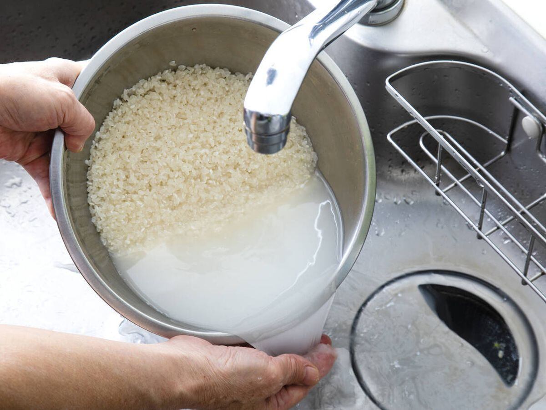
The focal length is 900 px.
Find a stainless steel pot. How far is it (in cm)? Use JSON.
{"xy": [233, 54], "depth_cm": 67.9}
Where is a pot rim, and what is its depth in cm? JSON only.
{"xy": [60, 163], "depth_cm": 59.6}
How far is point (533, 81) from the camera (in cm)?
63.7
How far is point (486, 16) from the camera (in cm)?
66.3
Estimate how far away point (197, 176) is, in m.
0.649
